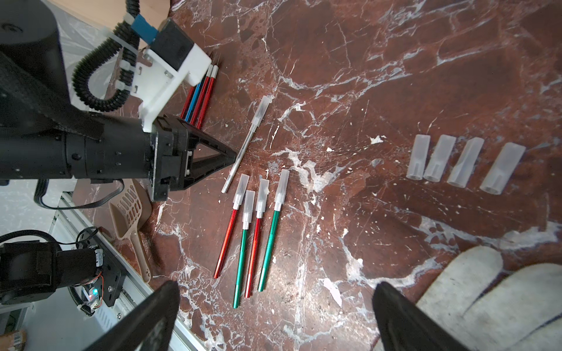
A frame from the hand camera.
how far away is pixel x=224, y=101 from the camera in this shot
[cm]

33.0

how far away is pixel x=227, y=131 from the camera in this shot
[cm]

31.6

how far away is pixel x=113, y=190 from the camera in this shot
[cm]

45.1

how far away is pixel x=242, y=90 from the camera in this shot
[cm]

31.5

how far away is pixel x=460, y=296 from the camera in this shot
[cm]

16.1

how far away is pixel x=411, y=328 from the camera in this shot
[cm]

6.9

